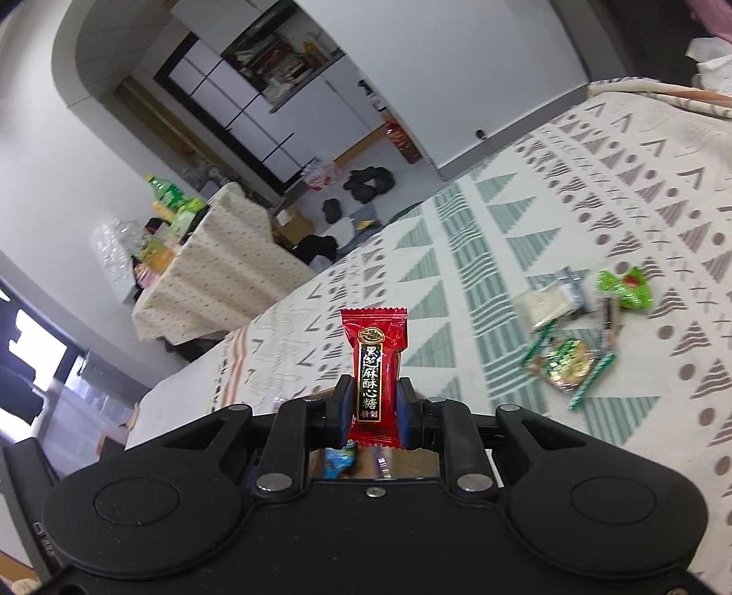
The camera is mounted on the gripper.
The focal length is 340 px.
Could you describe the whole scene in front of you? My black gripper is holding up a red wrapped sweet over a large surface covered with a patterned cream and green cloth. A few other small wrapped items lie on the cloth to the right. In the tilted background there is a cloth-draped table with bottles, some shoes on the floor and a doorway to another room.
Can you tell how far the bright green packet seen at (625,289) is from the camera (millimetres)? about 253 mm
Which one's further back, the draped table carrying green bottles seen at (221,263) or the pale packet seen at (547,305)? the draped table carrying green bottles
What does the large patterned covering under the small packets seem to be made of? It seems to be made of woven fabric.
quick q: the green-and-gold wrapper seen at (565,362) farther from cam than the red candy seen at (375,366)? yep
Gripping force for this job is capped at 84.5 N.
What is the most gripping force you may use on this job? I may use at most 84.5 N.
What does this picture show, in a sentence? It shows a black gripper holding a red-wrapped sweet above a patterned cloth in a home-like room.
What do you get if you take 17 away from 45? 28
